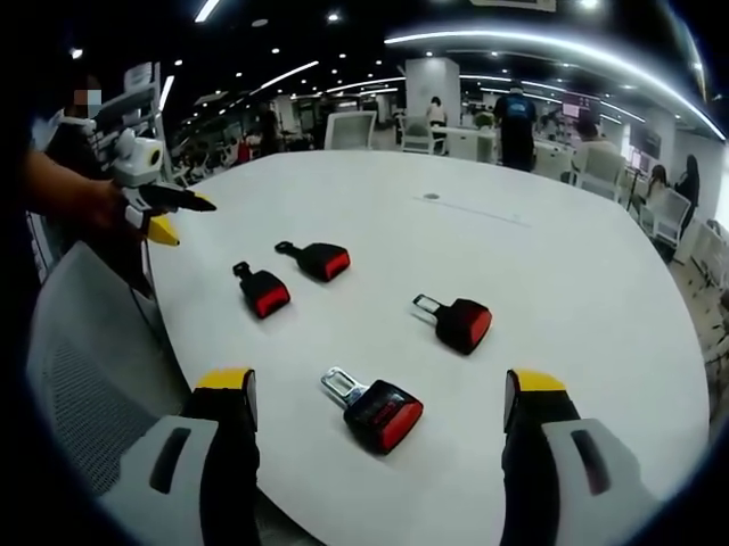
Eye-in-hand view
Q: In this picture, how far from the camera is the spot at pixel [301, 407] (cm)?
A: Roughly 19.0 centimeters.
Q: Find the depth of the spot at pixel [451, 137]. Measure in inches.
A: It's 102.3 inches away.
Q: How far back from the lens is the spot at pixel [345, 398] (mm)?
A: Somewhere near 196 millimeters.
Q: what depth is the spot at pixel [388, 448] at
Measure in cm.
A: Around 14.9 centimeters.
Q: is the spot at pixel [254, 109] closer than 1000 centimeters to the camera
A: Yes
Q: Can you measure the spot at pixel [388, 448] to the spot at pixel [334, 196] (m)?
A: Roughly 0.649 meters.
